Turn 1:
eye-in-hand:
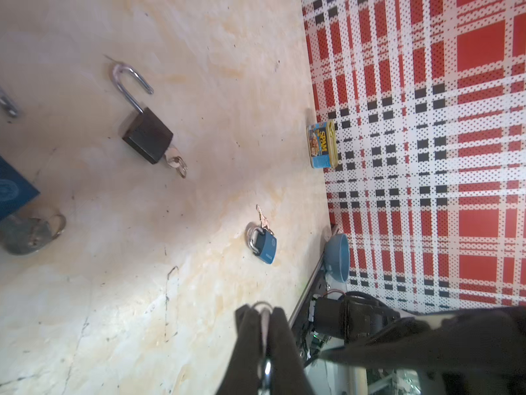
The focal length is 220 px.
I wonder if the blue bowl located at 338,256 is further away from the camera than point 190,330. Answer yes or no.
yes
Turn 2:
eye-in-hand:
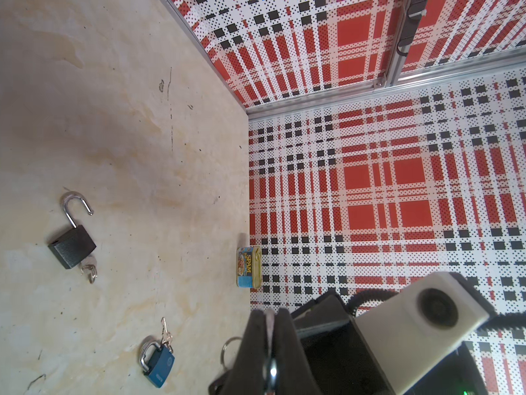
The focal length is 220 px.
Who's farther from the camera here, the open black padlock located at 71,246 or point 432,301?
open black padlock located at 71,246
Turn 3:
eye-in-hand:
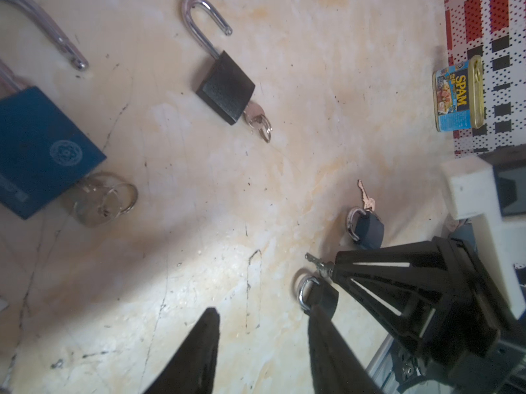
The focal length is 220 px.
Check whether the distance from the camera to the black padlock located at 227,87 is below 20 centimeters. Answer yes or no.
yes
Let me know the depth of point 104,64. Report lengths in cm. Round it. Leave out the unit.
11
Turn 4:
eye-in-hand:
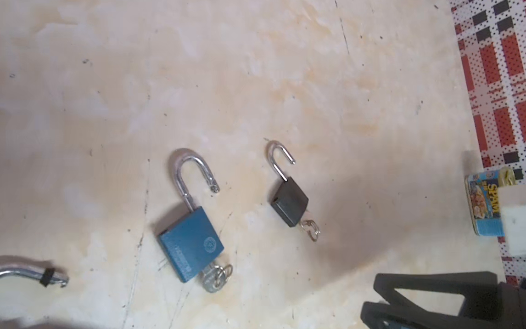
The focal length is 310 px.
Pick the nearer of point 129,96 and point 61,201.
point 61,201
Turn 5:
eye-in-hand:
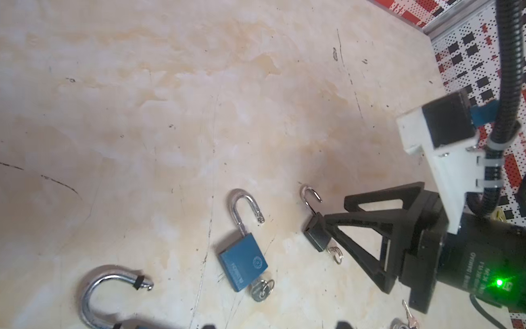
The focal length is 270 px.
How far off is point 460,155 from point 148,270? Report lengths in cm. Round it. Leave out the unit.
24
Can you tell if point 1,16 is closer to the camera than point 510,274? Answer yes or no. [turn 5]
no
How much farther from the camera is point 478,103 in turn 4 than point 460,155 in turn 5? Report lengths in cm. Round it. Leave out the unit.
45
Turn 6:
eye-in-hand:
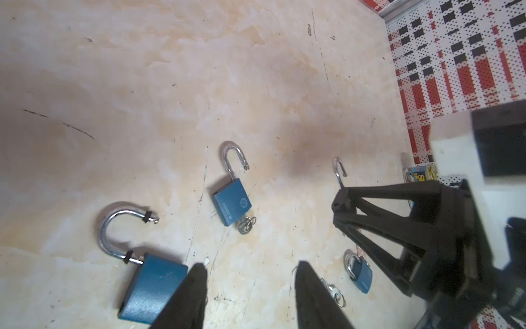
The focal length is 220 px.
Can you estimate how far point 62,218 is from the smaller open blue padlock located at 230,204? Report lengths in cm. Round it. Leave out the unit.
14
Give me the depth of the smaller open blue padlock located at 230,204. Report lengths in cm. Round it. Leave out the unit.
23
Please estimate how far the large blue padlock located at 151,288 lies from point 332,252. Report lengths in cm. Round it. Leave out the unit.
26
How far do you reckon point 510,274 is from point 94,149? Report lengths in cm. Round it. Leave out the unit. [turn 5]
31
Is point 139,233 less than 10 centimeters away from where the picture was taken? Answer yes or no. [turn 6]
no
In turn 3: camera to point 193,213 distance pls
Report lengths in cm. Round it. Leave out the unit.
14
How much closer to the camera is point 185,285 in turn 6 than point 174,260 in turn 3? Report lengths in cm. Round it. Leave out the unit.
5
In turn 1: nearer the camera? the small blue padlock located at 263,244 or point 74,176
point 74,176
